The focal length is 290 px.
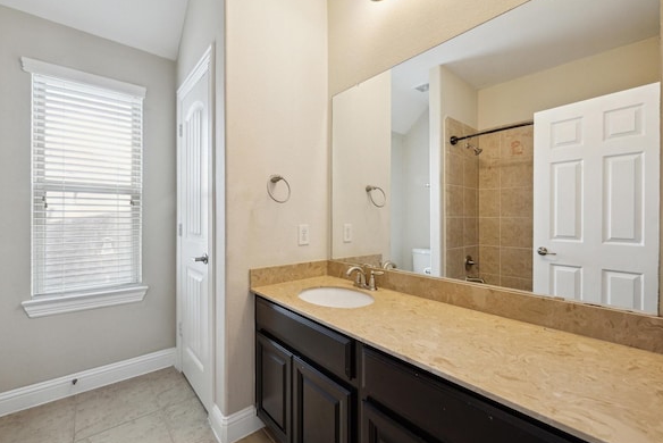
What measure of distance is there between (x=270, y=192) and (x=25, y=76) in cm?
175

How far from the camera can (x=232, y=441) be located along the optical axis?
156cm

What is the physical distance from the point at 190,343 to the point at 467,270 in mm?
1938

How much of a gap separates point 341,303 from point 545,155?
114cm

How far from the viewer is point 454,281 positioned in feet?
4.39

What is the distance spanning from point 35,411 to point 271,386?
5.30ft

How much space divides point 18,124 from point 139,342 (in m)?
1.69

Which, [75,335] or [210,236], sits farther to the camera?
[75,335]

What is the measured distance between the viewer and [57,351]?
188cm

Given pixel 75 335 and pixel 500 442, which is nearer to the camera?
pixel 500 442

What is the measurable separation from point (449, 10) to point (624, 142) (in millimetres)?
894

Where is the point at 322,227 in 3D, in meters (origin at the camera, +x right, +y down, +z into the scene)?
(-0.06, 0.04, 1.92)

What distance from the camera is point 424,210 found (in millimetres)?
1503

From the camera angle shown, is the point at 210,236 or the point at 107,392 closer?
the point at 210,236

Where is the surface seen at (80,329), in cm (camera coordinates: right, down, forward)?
(-177, 76, 196)

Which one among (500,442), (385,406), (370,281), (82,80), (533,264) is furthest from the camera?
(82,80)

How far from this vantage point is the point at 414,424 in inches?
33.6

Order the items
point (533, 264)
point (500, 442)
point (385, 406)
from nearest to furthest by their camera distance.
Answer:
point (500, 442), point (385, 406), point (533, 264)

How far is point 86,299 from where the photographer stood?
1.96m

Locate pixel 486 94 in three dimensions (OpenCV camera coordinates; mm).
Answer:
(663, -546, 1255)

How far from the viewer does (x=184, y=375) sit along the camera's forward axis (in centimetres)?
219

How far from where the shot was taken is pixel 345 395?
1050mm

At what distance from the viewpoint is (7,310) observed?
1712 mm
